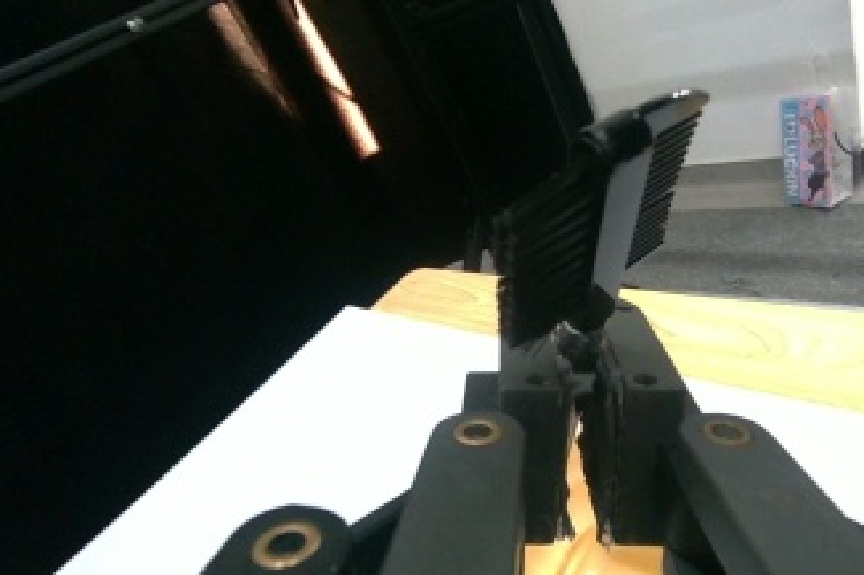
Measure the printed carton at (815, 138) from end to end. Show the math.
Physical size ~ 25.5 cm
Edge pixels: (813, 97), (820, 208)
Size in the image = sqrt((820 - 813)**2 + (208 - 97)**2) = 111 px
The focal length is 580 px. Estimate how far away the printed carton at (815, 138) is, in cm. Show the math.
Distance = focal length * physical size / size in the image = 580 * 25.5 / 111 = 133.2 cm
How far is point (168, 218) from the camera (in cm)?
106.0
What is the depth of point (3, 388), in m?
0.915
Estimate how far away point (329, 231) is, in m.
1.320
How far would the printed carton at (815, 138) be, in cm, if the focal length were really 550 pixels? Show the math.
Distance = focal length * physical size / size in the image = 550 * 25.5 / 111 = 126.4 cm
